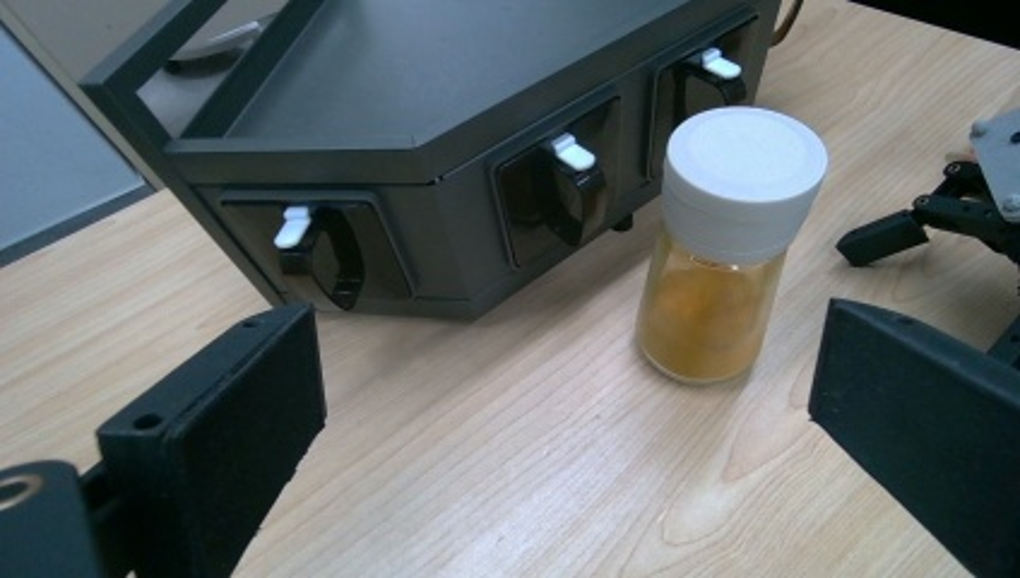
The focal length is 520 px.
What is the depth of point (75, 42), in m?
1.215
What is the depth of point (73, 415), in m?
0.320
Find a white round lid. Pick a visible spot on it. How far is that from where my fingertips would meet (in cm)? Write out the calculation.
Where the fingertips would meet: pixel (554, 324), depth ≈ 11.4 cm
White round lid: pixel (744, 155), depth ≈ 19.0 cm
Forward = object depth − fingertip depth = 19.0 − 11.4 = 7.6 cm
Right of the fingertips ≈ 7.6 cm
Down from the fingertips ≈ -5.7 cm
Distance = √(forward² + right² + down²) = √(7.6² + 7.6² + (-5.7)²) = 12.2 cm
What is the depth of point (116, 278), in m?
0.394
